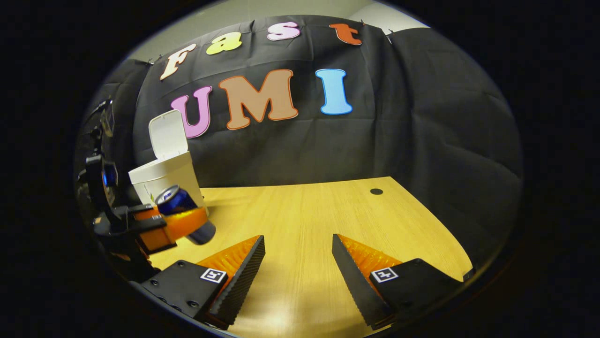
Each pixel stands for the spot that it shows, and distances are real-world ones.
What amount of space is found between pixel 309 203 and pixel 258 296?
1.230 feet

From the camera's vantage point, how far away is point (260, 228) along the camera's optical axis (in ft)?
1.34

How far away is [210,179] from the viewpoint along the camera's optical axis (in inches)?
29.49

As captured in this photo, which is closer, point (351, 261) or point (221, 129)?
point (351, 261)

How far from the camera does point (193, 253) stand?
29.9cm

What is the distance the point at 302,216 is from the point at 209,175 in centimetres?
59.1

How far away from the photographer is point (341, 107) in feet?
1.95

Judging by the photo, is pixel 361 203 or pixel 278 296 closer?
pixel 278 296

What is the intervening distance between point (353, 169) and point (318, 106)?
37.2 centimetres

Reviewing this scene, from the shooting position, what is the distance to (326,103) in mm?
587

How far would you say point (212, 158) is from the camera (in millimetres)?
699

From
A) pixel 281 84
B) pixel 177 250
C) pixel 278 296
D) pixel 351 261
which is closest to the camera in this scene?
pixel 351 261

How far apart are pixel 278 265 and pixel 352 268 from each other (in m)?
0.24

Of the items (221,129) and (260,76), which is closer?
(260,76)

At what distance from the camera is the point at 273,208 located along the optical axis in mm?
506

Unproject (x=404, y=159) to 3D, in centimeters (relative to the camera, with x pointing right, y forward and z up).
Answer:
(58.7, 68.1, 15.0)

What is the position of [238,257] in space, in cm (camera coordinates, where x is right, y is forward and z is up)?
(-4.5, 10.2, -6.5)

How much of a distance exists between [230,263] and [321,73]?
0.78 metres

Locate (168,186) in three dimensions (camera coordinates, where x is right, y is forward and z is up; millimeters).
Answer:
(-314, 285, -8)

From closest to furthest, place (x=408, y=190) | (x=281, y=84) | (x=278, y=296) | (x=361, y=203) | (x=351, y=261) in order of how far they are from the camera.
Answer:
(x=351, y=261), (x=278, y=296), (x=361, y=203), (x=281, y=84), (x=408, y=190)

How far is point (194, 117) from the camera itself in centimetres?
59.7

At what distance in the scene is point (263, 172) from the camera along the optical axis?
28.78 inches

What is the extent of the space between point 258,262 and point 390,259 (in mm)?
110
